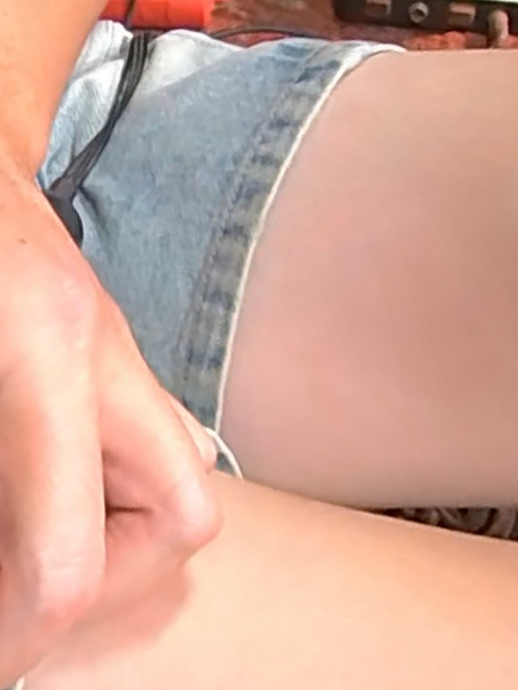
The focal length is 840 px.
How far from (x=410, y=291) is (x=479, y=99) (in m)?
0.056

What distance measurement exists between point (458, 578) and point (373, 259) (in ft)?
0.284

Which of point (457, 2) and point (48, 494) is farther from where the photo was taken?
point (457, 2)

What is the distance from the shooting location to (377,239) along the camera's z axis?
23.2 cm

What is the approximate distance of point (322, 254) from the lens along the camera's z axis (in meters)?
0.238

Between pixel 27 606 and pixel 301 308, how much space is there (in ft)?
0.395

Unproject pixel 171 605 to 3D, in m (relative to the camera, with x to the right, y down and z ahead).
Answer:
(-0.017, 0.050, 0.173)

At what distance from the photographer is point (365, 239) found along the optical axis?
0.766 feet

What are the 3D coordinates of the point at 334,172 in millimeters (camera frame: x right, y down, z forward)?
(22, -49, 239)

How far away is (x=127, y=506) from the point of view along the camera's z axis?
16.2cm

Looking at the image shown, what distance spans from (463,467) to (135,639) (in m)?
0.100

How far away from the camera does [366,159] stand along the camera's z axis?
0.236m

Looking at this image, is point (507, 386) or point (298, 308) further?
point (298, 308)

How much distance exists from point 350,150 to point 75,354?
11.7 cm

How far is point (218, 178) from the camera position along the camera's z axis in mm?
255

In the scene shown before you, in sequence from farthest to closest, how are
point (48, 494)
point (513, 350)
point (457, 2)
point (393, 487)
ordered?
point (457, 2) → point (393, 487) → point (513, 350) → point (48, 494)

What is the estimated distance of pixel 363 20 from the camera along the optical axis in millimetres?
813

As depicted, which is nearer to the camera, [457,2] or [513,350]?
[513,350]

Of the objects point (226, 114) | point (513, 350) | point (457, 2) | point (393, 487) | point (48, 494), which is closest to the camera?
point (48, 494)

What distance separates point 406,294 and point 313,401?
0.130 feet

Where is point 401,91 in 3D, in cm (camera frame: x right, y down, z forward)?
(4.1, -7.4, 24.2)

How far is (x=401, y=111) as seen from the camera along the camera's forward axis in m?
0.237

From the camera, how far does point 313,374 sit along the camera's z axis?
24.0cm
